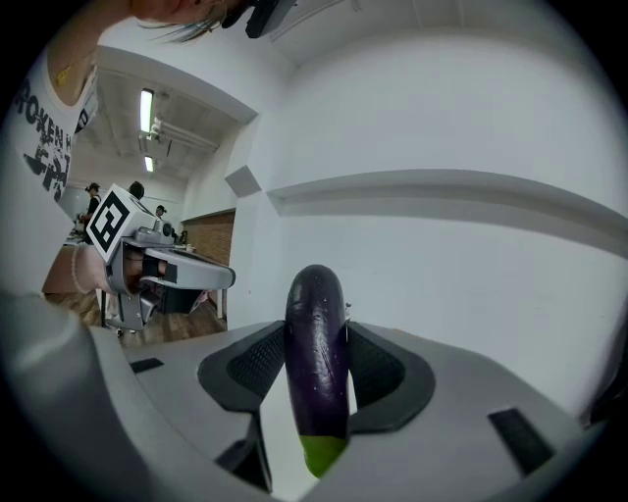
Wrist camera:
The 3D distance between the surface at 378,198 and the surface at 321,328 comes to 78.0 cm.
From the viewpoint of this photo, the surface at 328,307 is 10.2 cm away.
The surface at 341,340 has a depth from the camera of 9.5 cm.
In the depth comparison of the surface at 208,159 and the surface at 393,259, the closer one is the surface at 393,259.
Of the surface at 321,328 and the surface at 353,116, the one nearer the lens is the surface at 321,328.
